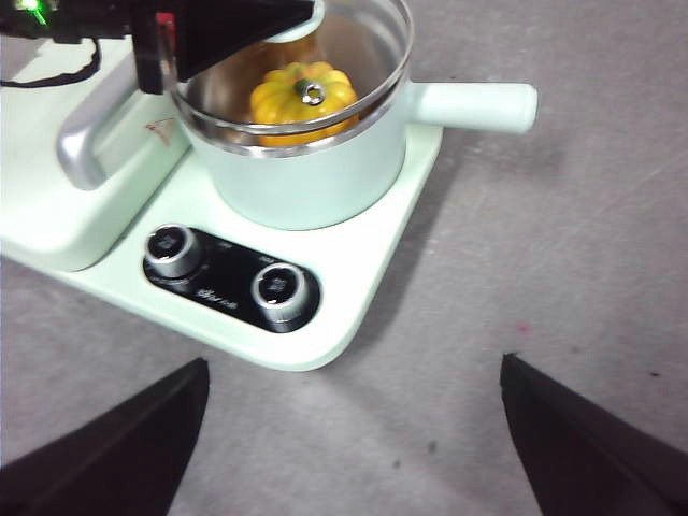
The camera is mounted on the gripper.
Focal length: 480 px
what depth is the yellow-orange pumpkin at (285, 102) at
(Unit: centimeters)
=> Depth: 34.3 cm.
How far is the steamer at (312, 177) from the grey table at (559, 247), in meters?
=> About 0.216 m, straight-line.
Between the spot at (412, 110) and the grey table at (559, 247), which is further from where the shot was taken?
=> My answer is the grey table at (559, 247).
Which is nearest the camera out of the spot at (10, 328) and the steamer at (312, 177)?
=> The steamer at (312, 177) is closest.
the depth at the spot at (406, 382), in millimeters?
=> About 347 mm.
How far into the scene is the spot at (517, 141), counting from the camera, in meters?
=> 0.452 m.
